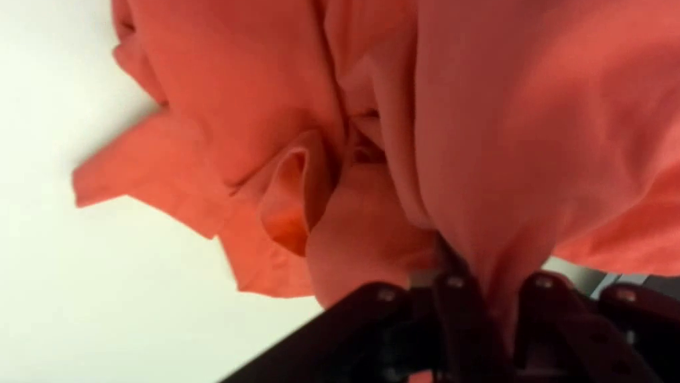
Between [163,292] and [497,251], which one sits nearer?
[497,251]

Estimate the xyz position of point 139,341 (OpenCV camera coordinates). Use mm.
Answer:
(-139, 105, 354)

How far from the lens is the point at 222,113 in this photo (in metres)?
0.277

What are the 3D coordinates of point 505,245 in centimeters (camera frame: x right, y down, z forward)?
(4.9, 1.6, 14.3)

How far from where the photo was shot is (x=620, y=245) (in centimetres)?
17.7

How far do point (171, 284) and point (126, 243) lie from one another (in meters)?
0.041

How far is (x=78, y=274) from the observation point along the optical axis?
12.70 inches

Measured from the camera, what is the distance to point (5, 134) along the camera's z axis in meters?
0.280

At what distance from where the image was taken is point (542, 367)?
0.347ft

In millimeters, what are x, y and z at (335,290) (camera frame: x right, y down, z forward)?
(-1, 38, 190)

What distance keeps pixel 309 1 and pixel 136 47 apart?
0.298ft

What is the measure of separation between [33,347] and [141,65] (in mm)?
208

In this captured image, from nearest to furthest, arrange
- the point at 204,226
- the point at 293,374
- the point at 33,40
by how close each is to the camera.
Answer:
the point at 293,374 → the point at 33,40 → the point at 204,226

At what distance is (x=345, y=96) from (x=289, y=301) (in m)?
0.171

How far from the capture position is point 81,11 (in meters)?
0.263

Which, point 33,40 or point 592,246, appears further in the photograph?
point 33,40

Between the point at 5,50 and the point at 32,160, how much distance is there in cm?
5.9

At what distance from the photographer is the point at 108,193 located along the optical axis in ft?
0.958

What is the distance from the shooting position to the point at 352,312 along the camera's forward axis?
113 millimetres

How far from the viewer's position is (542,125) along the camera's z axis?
5.99 inches

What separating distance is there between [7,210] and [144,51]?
131 millimetres

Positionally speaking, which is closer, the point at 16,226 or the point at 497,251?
the point at 497,251

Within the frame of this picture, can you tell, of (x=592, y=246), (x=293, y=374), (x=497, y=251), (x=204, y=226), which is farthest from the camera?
(x=204, y=226)
